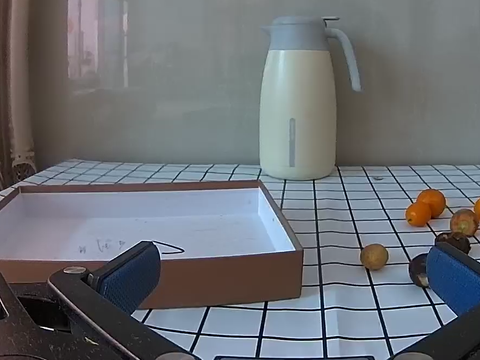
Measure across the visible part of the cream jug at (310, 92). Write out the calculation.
Actual size ≈ 27.0 cm
Edge pixels: (308, 179), (312, 17)
Size in the image = √((312 - 308)² + (179 - 17)²) = 162 px
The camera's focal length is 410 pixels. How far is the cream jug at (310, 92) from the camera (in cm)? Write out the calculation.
Distance from the camera = focal length · actual size / size in the image = 410 · 27.0 / 162 = 68.3 cm
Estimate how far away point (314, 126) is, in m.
0.673
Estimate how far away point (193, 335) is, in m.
0.282
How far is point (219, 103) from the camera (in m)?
0.789
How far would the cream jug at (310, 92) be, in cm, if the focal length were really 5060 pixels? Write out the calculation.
Distance from the camera = focal length · actual size / size in the image = 5060 · 27.0 / 162 = 843.3 cm
